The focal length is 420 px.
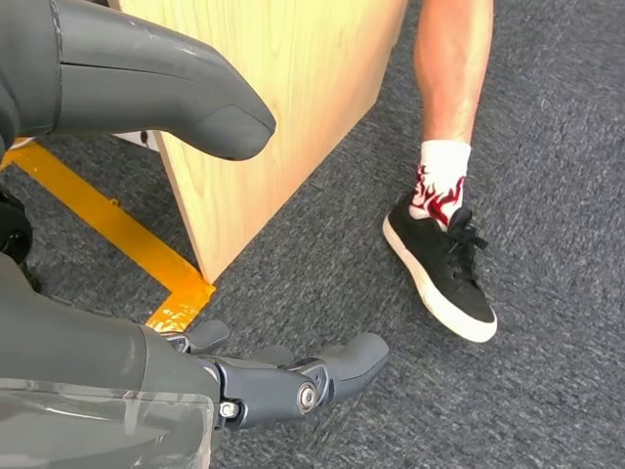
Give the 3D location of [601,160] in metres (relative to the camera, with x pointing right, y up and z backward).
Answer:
(0.634, 0.163, -0.985)

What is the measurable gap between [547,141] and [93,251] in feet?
3.281

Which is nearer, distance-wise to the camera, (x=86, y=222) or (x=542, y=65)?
(x=86, y=222)

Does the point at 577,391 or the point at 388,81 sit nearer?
the point at 577,391

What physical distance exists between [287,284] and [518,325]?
41.5cm

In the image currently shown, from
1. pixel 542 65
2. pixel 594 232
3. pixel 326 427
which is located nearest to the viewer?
pixel 326 427

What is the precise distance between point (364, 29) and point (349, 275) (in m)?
0.420

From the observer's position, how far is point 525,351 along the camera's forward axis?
2.476ft

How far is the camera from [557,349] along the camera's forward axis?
2.502 feet

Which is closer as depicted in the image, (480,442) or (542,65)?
(480,442)

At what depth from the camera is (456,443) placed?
0.670m

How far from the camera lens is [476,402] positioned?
0.703 meters

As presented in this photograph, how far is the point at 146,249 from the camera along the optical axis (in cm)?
76.6

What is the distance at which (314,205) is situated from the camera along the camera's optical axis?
33.34 inches

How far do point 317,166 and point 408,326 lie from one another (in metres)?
0.369

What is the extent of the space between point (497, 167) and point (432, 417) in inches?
21.62

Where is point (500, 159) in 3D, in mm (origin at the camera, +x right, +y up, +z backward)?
(407, 163, -958)

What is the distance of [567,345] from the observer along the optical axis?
76.7cm

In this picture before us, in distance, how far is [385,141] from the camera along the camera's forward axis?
3.110 feet

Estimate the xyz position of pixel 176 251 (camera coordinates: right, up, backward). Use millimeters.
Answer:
(-257, -32, -772)

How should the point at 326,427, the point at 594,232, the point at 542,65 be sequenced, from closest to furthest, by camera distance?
the point at 326,427 < the point at 594,232 < the point at 542,65

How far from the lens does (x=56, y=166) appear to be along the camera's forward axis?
832mm

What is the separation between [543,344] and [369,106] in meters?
0.591
